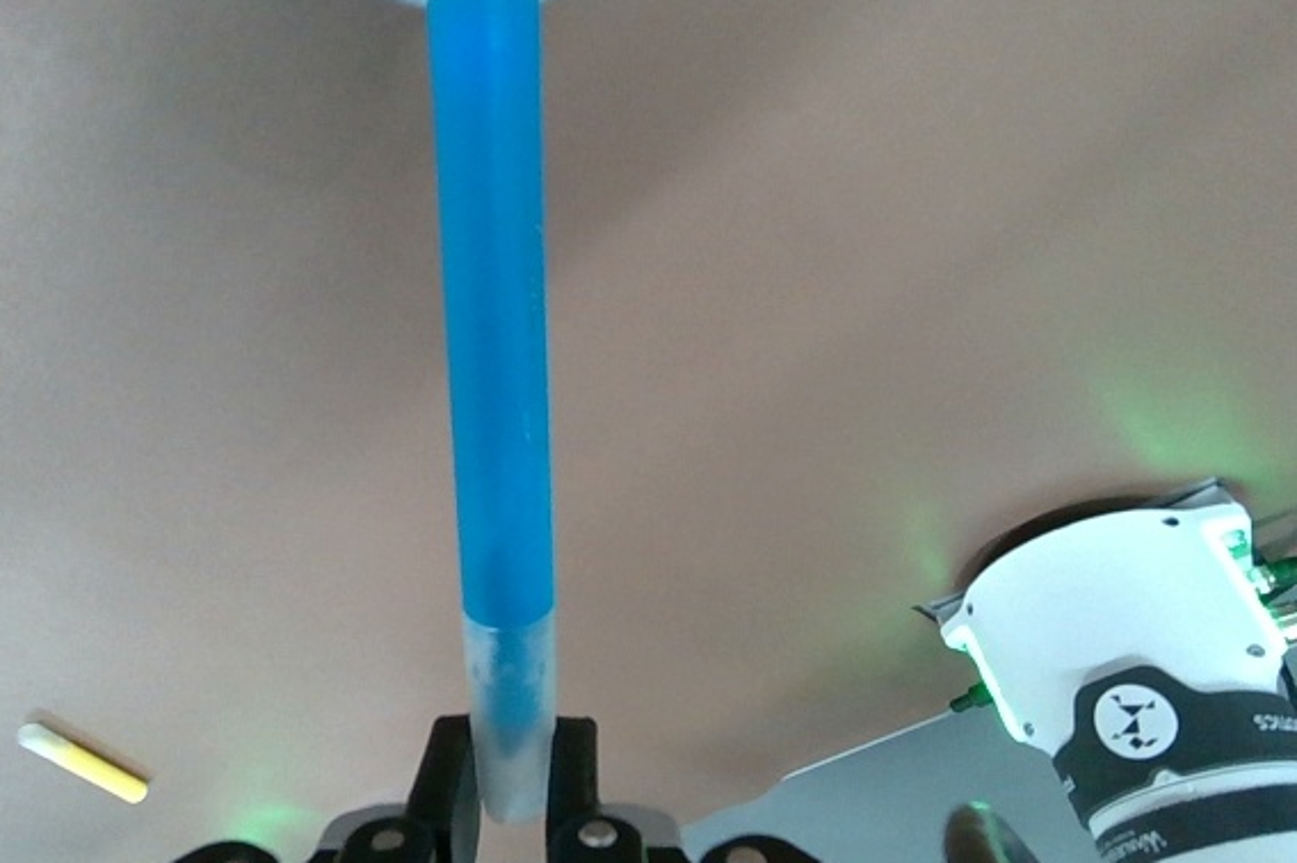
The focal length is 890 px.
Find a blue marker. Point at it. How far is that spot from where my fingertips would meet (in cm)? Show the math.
Where the fingertips would meet: pixel (513, 763), depth ~ 16.4 cm
Blue marker: pixel (482, 5), depth ~ 11.6 cm
Forward = object depth - fingertip depth = 11.6 - 16.4 = -4.8 cm
Right of the fingertips ~ -0.1 cm
Down from the fingertips ~ -11.7 cm
Straight-line distance = sqrt(forward**2 + right**2 + down**2) = sqrt((-4.8)**2 + (-0.1)**2 + (-11.7)**2) = 12.6 cm
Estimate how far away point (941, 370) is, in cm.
40.7
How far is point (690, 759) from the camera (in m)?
0.759
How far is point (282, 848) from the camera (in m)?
0.851
